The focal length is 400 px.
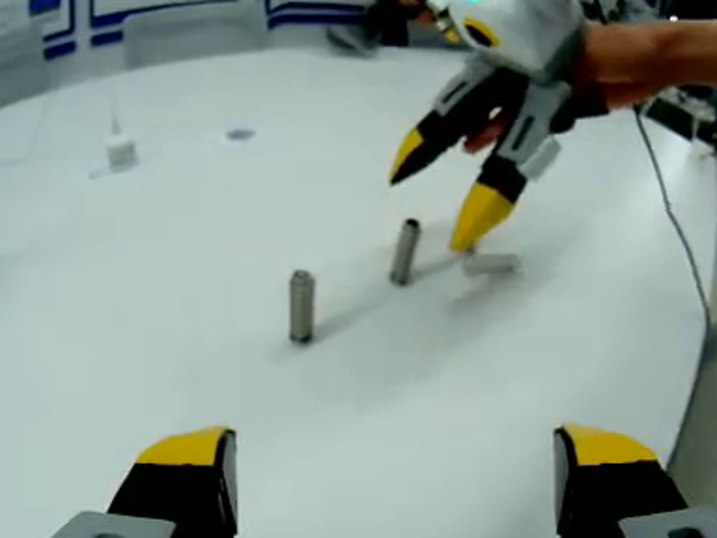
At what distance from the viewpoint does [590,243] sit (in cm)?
40.1

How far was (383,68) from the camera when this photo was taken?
0.939m

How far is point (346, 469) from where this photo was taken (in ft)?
0.647

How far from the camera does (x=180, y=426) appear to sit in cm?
20.2

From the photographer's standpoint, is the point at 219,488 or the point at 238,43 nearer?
the point at 219,488

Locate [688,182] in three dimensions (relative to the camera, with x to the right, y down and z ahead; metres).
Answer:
(0.786, -0.199, 0.690)

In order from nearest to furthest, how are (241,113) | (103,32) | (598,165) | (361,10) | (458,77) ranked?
1. (458,77)
2. (241,113)
3. (598,165)
4. (103,32)
5. (361,10)

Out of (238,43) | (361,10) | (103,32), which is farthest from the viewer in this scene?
(361,10)

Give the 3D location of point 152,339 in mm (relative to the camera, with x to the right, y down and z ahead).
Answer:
(-143, 49, 245)

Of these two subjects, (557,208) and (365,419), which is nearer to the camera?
(365,419)

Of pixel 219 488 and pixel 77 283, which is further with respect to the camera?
pixel 77 283

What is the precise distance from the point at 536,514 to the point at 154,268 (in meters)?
0.323

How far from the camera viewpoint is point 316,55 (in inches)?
39.43

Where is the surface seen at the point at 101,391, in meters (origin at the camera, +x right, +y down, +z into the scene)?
(-0.165, 0.079, 0.206)

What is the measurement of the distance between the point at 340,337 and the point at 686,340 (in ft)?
1.105

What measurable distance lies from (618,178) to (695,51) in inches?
19.21

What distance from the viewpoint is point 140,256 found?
303mm

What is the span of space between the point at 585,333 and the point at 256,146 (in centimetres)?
43.1

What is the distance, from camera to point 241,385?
9.06 inches

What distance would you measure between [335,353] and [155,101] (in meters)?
0.603

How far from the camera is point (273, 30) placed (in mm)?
1998

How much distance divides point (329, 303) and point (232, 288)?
0.075 meters

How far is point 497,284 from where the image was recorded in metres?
0.329
